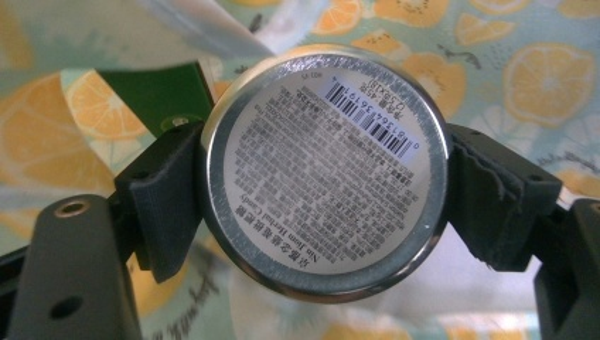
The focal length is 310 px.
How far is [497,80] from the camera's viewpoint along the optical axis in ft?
0.61

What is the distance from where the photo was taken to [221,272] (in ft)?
0.49

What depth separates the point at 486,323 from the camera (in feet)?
0.50

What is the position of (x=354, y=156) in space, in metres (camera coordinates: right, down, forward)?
(0.013, -0.003, 0.075)

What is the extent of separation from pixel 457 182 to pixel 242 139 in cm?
6.0

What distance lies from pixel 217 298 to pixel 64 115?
13.0 centimetres

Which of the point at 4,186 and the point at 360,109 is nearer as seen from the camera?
the point at 360,109

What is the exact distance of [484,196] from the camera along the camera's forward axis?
7.7 cm

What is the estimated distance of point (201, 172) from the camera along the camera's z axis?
0.244 feet

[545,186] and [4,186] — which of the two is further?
[4,186]

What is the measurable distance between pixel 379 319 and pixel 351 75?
12.2cm

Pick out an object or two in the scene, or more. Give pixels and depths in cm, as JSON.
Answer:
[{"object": "round tin", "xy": [326, 170], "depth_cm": 7.5}]

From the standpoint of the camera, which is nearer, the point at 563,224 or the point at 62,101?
the point at 563,224

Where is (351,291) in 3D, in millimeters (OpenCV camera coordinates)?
(12, 29, 73)

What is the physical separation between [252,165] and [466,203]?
0.193 ft

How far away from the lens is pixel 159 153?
0.254ft

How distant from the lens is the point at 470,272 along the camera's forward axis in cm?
15.8

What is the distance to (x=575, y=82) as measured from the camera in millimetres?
184
